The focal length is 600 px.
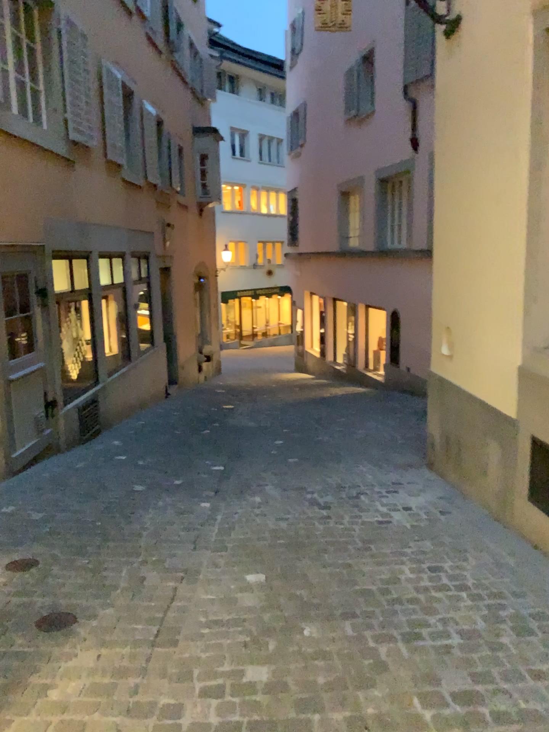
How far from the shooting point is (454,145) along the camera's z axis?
4453 mm

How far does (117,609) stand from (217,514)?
1.40 meters

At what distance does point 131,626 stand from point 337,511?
1.83 meters

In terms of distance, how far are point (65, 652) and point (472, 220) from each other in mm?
3548

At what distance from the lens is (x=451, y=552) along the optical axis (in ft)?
11.1

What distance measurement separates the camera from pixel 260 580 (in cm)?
314

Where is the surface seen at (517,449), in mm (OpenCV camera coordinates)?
(1438, 536, 3551)

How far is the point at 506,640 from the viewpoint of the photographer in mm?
2465

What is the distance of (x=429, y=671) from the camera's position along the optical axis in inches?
89.1

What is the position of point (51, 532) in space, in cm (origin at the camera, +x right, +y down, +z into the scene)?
(-143, 112, 388)

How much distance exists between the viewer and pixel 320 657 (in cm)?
238

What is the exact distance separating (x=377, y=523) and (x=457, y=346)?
1.53 metres

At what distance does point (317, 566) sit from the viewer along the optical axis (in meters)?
3.28

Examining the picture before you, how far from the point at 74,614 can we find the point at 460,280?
3.36 metres

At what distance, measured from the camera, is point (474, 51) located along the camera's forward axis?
3992 mm

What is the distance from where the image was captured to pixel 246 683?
2.23 meters

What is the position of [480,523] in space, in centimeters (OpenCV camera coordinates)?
(132, 105, 385)
